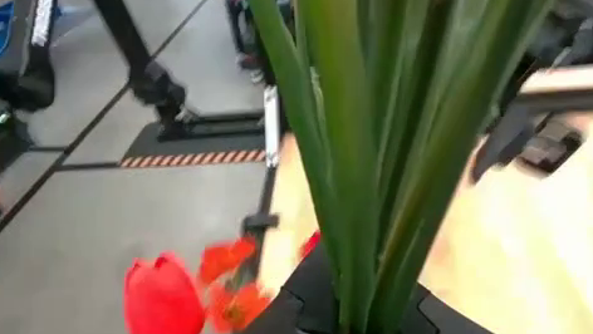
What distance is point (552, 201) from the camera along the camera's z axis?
622 millimetres

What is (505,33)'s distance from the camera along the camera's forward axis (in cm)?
6.4

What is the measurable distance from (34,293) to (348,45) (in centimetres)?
211.9

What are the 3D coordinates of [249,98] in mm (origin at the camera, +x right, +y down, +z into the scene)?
(-313, -456, 2755)

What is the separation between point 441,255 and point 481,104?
552mm

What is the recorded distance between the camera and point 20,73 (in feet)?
1.774

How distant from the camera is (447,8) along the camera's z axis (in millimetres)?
65

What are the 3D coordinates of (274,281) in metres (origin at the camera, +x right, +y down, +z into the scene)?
(-0.031, 0.164, 0.575)

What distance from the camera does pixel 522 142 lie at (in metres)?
0.349

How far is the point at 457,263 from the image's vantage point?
1.821ft

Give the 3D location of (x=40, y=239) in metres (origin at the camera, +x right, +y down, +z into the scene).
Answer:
(-1.279, 0.362, 2.040)

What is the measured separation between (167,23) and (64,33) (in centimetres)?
140.1

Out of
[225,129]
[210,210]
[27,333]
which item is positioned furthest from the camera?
[210,210]

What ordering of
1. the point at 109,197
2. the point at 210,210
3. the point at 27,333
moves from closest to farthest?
1. the point at 27,333
2. the point at 210,210
3. the point at 109,197

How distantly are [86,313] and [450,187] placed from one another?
6.181ft

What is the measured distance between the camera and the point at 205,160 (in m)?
2.420

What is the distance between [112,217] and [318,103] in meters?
2.259

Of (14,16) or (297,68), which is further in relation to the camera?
(14,16)

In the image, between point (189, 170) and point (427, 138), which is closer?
point (427, 138)

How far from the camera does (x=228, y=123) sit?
2.997 feet

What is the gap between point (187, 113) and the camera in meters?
0.926

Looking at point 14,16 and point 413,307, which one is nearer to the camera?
point 413,307

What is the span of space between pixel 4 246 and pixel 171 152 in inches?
38.53
